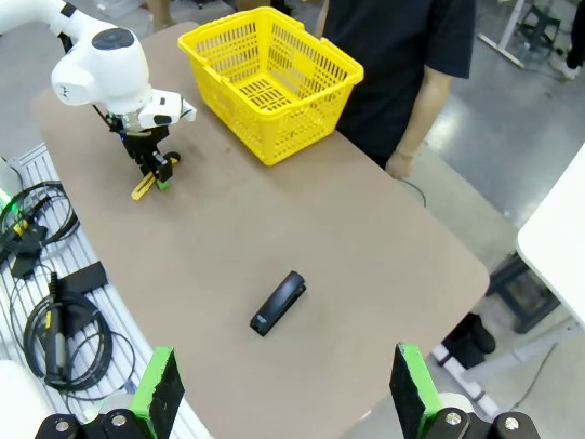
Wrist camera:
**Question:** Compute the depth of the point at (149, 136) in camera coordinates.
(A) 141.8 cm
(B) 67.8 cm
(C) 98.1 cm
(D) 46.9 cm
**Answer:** B

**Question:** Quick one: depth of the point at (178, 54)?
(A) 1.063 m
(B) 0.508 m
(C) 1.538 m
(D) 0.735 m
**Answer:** A

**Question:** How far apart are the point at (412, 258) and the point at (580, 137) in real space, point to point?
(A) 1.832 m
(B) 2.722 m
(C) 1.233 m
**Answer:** B

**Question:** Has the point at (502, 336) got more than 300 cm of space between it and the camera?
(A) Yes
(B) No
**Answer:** B

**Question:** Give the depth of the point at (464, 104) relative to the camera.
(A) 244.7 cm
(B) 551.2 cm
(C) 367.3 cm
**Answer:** A

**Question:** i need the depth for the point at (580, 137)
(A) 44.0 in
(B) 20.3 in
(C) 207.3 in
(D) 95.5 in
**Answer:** D

